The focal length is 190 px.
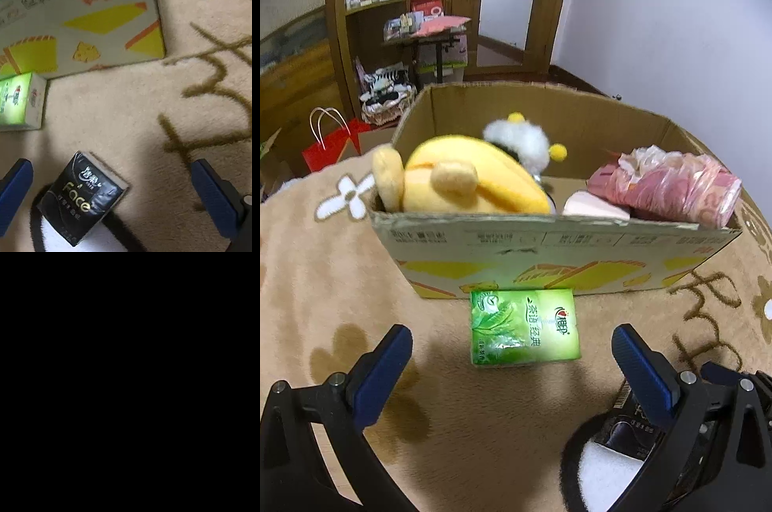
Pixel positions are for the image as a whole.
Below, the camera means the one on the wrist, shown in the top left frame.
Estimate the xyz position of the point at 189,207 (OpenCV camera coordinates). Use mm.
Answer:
(46, 59, 122)

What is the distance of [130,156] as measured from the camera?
0.141 m

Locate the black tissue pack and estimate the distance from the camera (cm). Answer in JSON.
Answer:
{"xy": [82, 198], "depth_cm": 12.2}

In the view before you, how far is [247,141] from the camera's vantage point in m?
0.118

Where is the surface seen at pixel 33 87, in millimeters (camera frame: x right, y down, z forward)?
(-85, -34, 155)

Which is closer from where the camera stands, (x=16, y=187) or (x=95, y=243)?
(x=16, y=187)

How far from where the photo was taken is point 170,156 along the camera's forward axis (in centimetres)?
13.3

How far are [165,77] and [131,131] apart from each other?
0.051 metres

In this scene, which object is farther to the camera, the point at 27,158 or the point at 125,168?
the point at 27,158

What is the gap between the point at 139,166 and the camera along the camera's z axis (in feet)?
0.452

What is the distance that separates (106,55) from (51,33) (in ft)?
0.156

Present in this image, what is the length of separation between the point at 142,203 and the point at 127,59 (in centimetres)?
11.2

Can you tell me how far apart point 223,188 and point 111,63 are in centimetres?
12.3

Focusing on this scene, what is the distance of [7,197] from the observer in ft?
0.240

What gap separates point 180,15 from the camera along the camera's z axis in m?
0.154

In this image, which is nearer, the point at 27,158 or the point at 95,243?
the point at 95,243

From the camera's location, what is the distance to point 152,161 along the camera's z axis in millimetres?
136

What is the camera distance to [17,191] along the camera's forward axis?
0.083m
